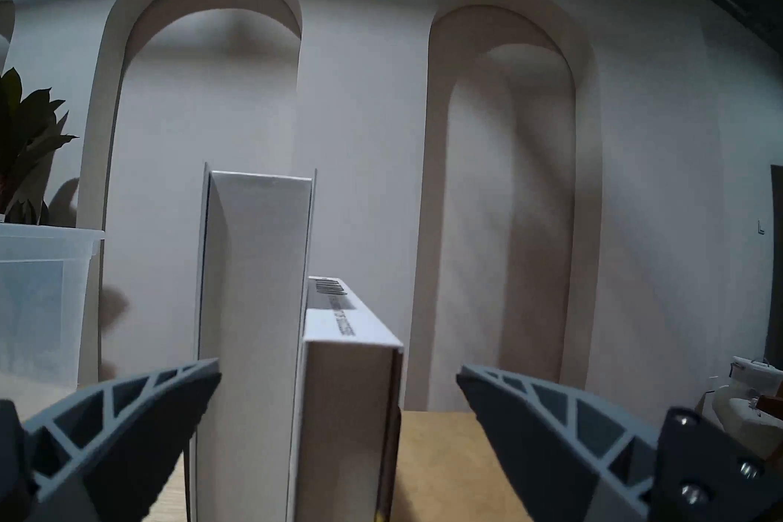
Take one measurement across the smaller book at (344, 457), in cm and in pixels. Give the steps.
Physical size: about 3.5 cm
Edge pixels: (292, 453), (396, 461)
Size in the image = sqrt((396 - 292)^2 + (461 - 453)^2) = 104 px
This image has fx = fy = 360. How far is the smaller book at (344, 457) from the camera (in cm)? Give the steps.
Depth = focal length * physical size / size in the image = 360 * 3.5 / 104 = 12.1 cm
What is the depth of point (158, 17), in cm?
142.7
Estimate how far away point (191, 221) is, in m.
1.468
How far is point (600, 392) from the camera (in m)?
1.412
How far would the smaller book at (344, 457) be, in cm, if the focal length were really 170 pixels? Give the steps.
Depth = focal length * physical size / size in the image = 170 * 3.5 / 104 = 5.7 cm
